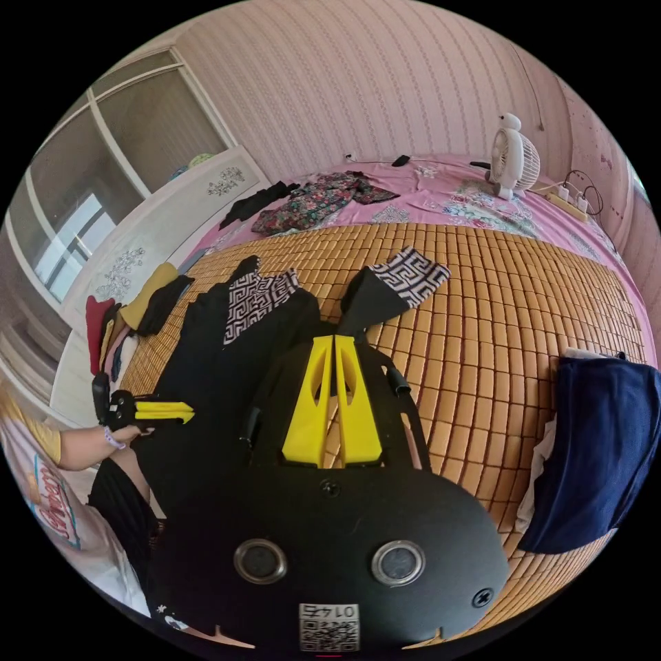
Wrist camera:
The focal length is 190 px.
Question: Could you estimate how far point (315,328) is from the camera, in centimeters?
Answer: approximately 30.1 cm

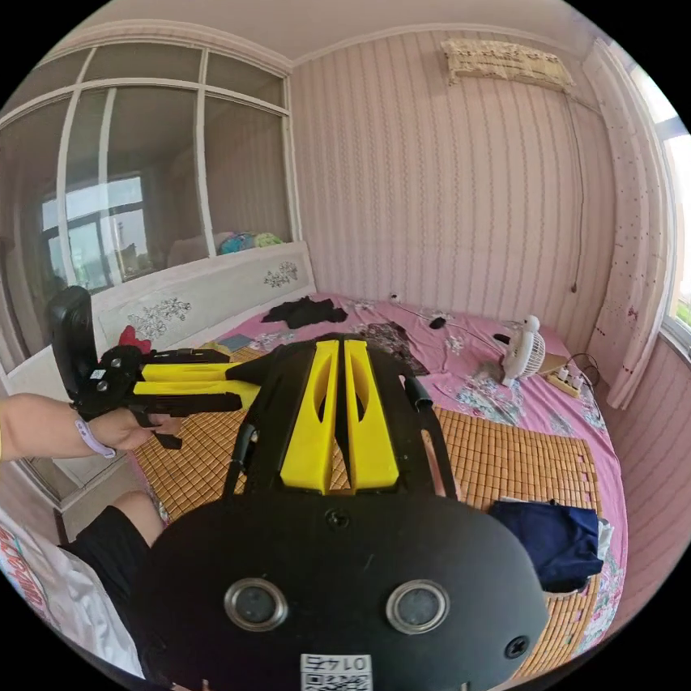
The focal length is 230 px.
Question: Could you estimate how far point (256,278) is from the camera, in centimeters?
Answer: approximately 152.3 cm

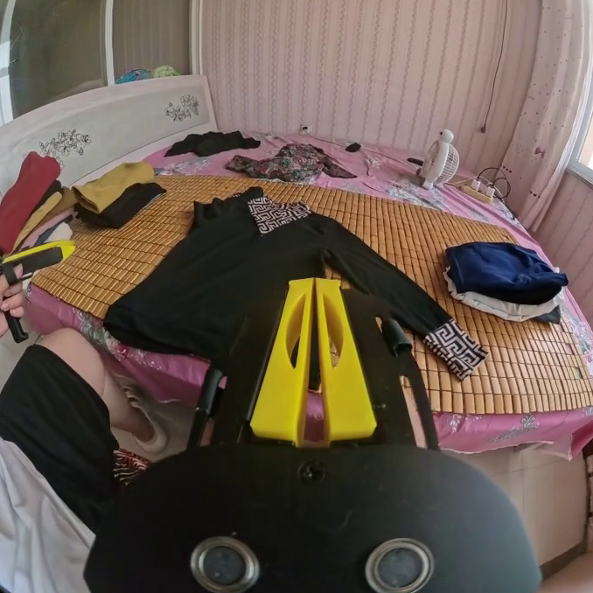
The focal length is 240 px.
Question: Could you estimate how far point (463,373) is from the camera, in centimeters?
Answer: approximately 36.6 cm

